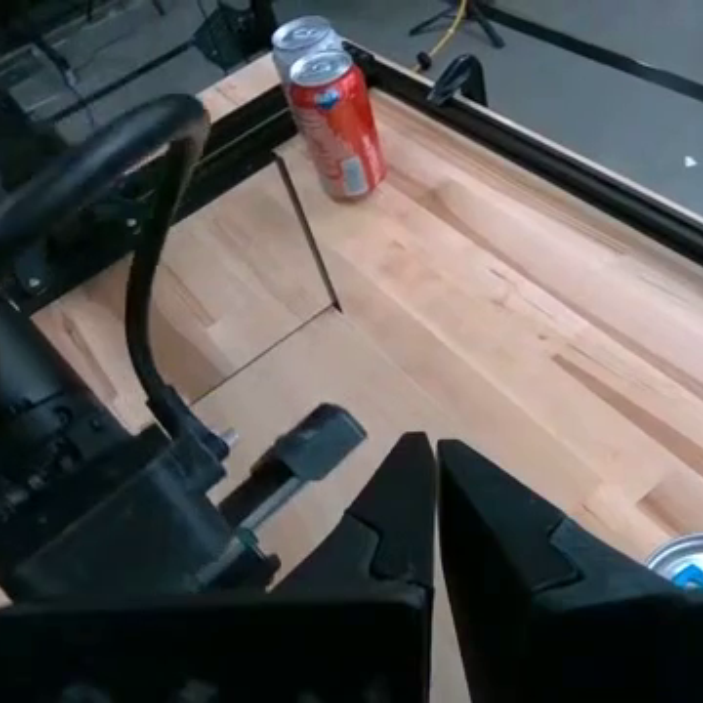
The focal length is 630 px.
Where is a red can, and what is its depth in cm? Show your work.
Position in the image: (329, 98)
Edge pixels: (317, 53), (354, 198)
Span in pixels = sqrt((354 - 317)^2 + (198 - 53)^2) = 150 px
Actual span: about 12.8 cm
Distance = focal length * actual span / span in pixels = 630 * 12.8 / 150 = 53.8 cm
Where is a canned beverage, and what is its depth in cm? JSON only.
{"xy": [303, 38], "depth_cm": 56.9}
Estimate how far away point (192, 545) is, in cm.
16.2
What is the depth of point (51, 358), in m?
0.220
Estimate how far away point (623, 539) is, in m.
0.374
